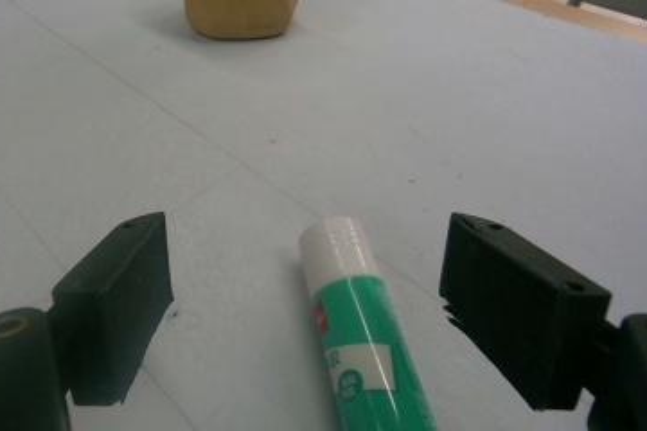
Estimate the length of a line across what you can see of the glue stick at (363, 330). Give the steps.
Physical size ~ 2.4 cm
Endpoints: (323, 344), (396, 319)
Size in the image = sqrt((396 - 323)**2 + (344 - 319)**2) = 77 px
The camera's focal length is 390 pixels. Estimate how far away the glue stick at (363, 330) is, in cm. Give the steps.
Depth = focal length * physical size / size in the image = 390 * 2.4 / 77 = 12.2 cm
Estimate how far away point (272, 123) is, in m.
0.219
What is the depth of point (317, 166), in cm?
19.8
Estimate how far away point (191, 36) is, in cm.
27.9
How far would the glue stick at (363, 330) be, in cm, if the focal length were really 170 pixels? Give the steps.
Depth = focal length * physical size / size in the image = 170 * 2.4 / 77 = 5.3 cm
